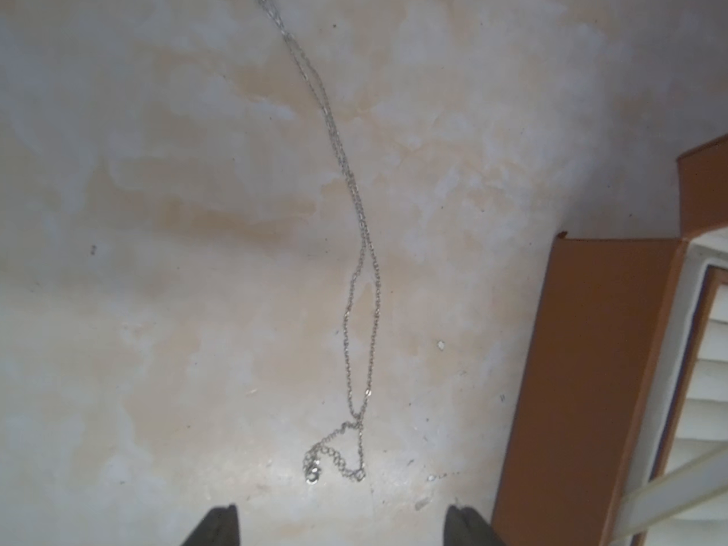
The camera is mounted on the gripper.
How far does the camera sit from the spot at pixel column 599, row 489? 15.4 centimetres.
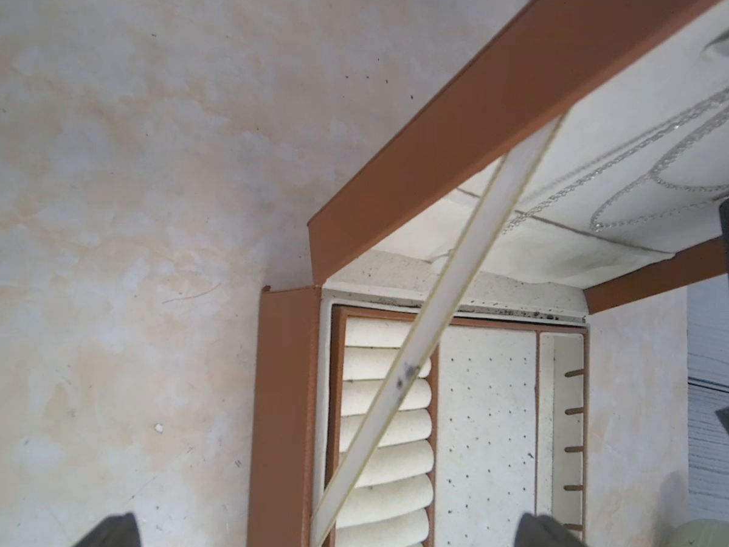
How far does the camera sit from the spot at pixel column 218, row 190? 20.3 centimetres.
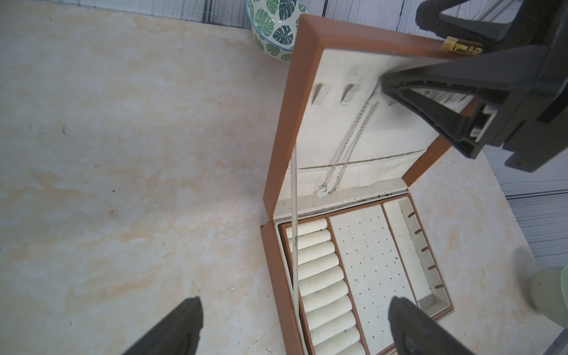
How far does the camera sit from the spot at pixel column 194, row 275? 23.2 centimetres.
